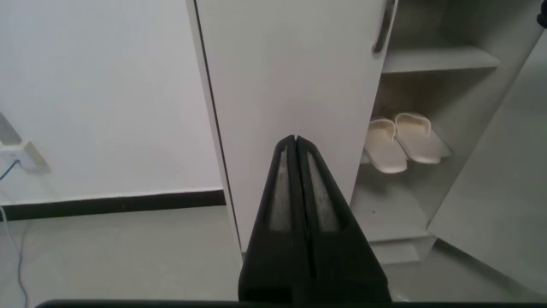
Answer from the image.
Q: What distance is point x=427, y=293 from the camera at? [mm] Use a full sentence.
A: Relative to the camera, point x=427, y=293 sits at a depth of 780 mm.
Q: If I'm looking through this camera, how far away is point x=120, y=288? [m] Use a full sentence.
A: The estimated depth of point x=120, y=288 from the camera is 0.789 m.
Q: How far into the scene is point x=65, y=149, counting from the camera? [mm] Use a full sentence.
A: Point x=65, y=149 lies at roughly 786 mm from the camera.
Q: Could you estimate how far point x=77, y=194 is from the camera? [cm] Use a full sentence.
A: The estimated depth of point x=77, y=194 from the camera is 89.3 cm.
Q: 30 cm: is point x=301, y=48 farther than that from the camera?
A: Yes.
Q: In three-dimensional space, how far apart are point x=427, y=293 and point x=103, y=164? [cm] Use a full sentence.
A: Measured in 3D, the distance from point x=427, y=293 to point x=103, y=164 is 99.3 cm.
